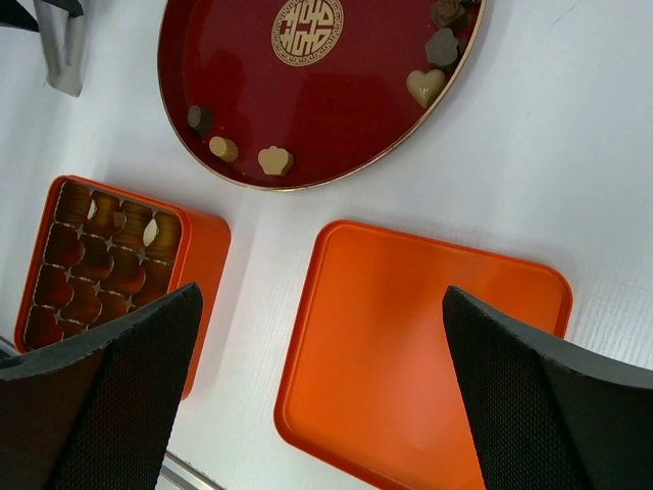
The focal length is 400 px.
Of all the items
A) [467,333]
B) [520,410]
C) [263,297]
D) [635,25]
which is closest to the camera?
[520,410]

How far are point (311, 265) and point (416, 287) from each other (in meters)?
0.086

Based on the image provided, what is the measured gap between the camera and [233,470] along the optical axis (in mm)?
350

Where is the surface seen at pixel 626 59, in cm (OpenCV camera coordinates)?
(19.4, -12.0, 25.7)

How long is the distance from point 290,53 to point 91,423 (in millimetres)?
344

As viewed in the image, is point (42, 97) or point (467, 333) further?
point (42, 97)

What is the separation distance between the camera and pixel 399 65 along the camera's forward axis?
31.3 cm

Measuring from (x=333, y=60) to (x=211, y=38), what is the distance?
14.1 centimetres

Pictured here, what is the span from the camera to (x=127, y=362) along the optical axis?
0.094m

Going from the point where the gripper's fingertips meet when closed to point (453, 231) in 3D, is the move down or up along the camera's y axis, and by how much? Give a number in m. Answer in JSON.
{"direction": "up", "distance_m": 0.028}

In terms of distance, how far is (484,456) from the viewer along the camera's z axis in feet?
0.359

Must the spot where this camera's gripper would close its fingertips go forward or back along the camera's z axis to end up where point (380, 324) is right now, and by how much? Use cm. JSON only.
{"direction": "forward", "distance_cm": 15.8}

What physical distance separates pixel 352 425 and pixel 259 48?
33.8 cm

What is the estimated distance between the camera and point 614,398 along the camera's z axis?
6.0cm

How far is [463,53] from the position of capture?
0.934ft

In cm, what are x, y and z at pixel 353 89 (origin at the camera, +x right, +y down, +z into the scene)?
(2.1, -12.7, 32.7)

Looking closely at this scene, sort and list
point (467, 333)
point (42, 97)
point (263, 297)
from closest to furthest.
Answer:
1. point (467, 333)
2. point (263, 297)
3. point (42, 97)

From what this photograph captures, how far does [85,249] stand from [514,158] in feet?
1.262

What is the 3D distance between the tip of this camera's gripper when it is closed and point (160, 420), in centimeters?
6.6

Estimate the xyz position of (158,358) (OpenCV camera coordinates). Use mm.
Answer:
(-47, 32, 111)

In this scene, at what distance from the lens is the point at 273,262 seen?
1.145 feet

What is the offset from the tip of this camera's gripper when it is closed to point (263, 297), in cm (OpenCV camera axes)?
(-5.4, 2.9, 20.1)

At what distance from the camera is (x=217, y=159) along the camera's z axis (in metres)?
0.365

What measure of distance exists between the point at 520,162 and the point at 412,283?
11.4 centimetres

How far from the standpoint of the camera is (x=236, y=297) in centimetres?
36.2

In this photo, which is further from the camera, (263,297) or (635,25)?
(263,297)

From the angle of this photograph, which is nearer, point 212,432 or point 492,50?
point 492,50
